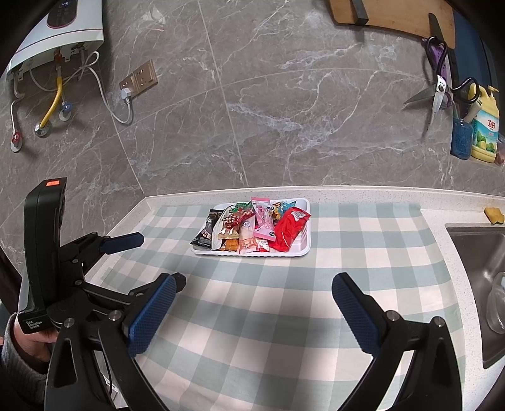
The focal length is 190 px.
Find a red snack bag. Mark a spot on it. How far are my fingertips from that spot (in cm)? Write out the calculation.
Where the fingertips would meet: pixel (255, 272), depth ≈ 12.9 cm
Red snack bag: pixel (293, 220), depth ≈ 42.2 cm
Ahead = object depth - fingertip depth = 42.2 - 12.9 = 29.3 cm
Right of the fingertips ≈ 8.7 cm
Down from the fingertips ≈ -3.3 cm
Total distance = √(ahead² + right² + down²) = √(29.3² + 8.7² + (-3.3)²) = 30.7 cm
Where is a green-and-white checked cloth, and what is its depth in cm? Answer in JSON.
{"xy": [256, 334], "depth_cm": 28.1}
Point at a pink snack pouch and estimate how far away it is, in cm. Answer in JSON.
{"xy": [264, 230], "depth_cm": 42.3}
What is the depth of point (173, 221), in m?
0.623
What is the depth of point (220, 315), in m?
0.323
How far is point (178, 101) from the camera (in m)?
0.439
